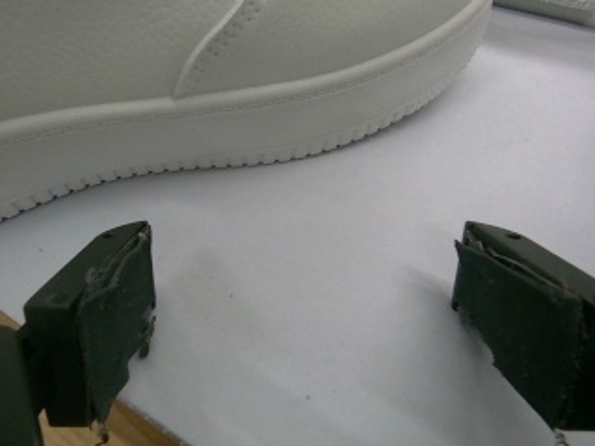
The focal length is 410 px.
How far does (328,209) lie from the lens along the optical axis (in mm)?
124

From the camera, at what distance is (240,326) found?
9.9cm

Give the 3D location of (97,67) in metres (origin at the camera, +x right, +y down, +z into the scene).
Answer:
(-0.048, -0.037, 0.093)

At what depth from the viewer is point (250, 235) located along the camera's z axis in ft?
0.38

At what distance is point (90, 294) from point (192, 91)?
64mm

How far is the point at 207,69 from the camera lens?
0.10 m

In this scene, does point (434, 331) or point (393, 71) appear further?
point (393, 71)

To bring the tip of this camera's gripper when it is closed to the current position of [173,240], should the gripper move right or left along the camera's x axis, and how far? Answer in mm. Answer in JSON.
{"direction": "left", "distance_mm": 36}

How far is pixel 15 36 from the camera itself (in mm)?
81

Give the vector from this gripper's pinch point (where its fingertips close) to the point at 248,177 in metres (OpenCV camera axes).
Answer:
(-0.017, -0.021, 0.018)

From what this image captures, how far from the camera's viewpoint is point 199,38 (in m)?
0.10

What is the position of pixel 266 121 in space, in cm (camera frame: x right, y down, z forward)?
(-0.9, -3.0, 11.8)

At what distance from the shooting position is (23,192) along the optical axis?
0.358ft

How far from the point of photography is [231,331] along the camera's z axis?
98 millimetres

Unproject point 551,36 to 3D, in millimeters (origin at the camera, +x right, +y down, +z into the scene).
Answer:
(117, -87, 195)

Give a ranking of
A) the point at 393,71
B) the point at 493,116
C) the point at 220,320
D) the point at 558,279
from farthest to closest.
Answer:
the point at 493,116, the point at 393,71, the point at 220,320, the point at 558,279

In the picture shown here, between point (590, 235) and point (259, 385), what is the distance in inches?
4.11

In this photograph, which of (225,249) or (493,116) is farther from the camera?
(493,116)

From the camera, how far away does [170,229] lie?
4.57 inches

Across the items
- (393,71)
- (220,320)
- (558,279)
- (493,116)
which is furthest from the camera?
(493,116)

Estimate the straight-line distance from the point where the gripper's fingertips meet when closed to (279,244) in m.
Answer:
0.006

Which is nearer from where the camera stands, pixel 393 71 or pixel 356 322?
pixel 356 322

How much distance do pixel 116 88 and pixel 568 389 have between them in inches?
4.30

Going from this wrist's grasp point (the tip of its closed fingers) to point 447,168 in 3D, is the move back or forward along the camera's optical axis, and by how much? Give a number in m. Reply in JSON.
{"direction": "forward", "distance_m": 0.025}

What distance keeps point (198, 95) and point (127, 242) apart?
1.91 inches

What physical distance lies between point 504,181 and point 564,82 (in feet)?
0.23

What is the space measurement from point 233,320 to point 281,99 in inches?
2.44
